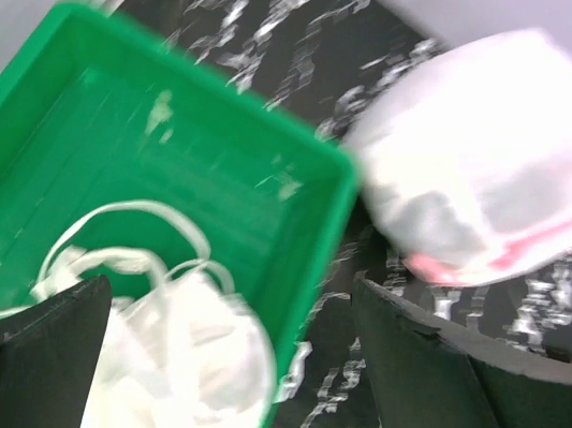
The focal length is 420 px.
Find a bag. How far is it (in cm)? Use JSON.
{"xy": [466, 150], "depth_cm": 29.5}
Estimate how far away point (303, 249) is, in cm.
31.7
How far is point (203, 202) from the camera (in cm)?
34.3
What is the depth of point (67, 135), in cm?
32.3
